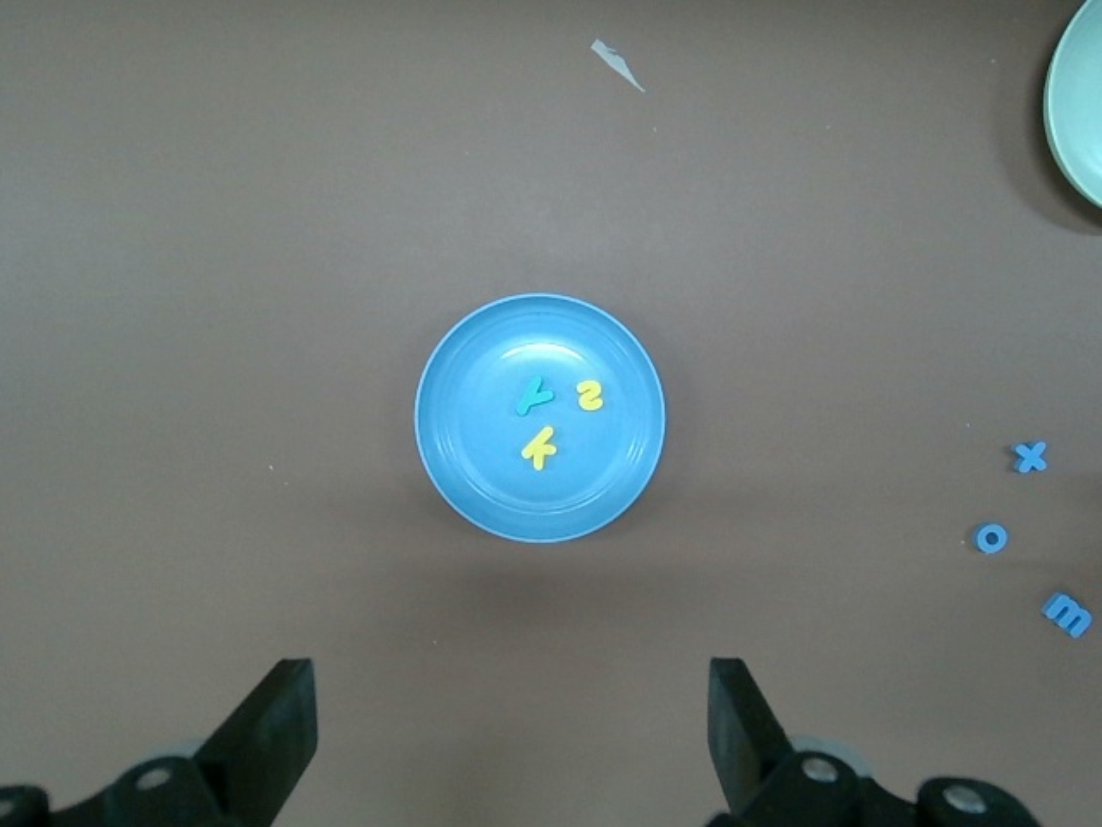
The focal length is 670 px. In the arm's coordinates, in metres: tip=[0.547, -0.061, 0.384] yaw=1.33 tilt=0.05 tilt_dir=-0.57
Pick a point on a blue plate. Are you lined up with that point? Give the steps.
Blue plate: pixel (541, 409)
Where the gripper would land: (551, 433)
Gap right in the picture ≈ -0.008 m
Gap up in the picture ≈ 0.020 m
Picture right, in the arm's axes = (cos(yaw), sin(yaw)) = (cos(1.33), sin(1.33)) = (0.238, 0.971)
Picture up, in the arm's axes = (-sin(yaw), cos(yaw)) = (-0.971, 0.238)
Move = gap right × picture right + gap up × picture up = -0.008 × (0.238, 0.971) + 0.020 × (-0.971, 0.238) = (-0.021, -0.003) m
New position = tip + move = (0.547, -0.061) + (-0.021, -0.003) = (0.526, -0.064) m
Length of the move = √((-0.021)² + (-0.003)²) = 0.021 m
Lined up (within 0.02 m)? 0.021 ≥ 0.02, so no
